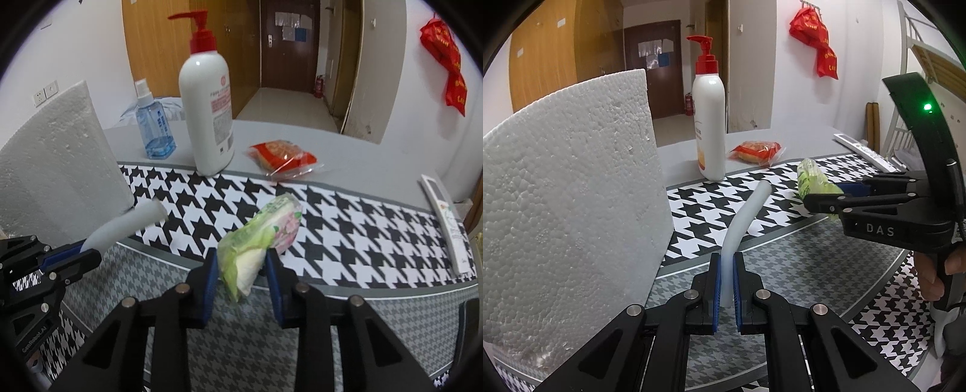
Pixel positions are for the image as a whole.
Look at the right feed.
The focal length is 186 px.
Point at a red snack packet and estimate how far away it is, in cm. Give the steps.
Position in the image: (756, 152)
Edges: (729, 152), (777, 153)
Size in pixels = √((777 - 729)² + (153 - 152)²) = 48 px
Real size ≈ 8.0 cm
Distance = focal length · real size / size in pixels = 186 · 8.0 / 48 = 31.0 cm
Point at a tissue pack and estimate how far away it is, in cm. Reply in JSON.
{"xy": [810, 178], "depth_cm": 18.4}
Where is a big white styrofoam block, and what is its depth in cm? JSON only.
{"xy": [567, 193], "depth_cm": 5.8}
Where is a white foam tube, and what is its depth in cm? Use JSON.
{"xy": [743, 220], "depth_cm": 12.6}
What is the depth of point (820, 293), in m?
0.14
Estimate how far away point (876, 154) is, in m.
0.33
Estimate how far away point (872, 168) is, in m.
0.31
